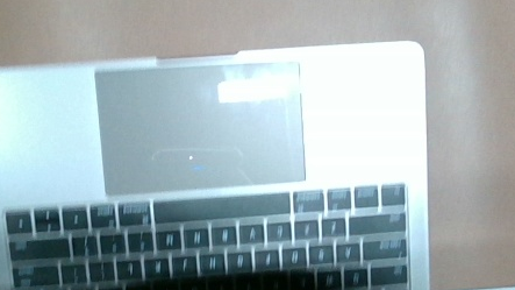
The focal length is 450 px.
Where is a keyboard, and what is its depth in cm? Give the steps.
Pixel: (157, 256)
Opposite edges: (11, 267), (405, 238)
Size in pixels = sqrt((405 - 11)^2 + (267 - 238)^2) = 395 px
True size ≈ 27.3 cm
Distance = focal length * true size / size in pixels = 450 * 27.3 / 395 = 31.1 cm
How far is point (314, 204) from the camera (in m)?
0.309
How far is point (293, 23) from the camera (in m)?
0.302
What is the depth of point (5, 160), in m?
0.298
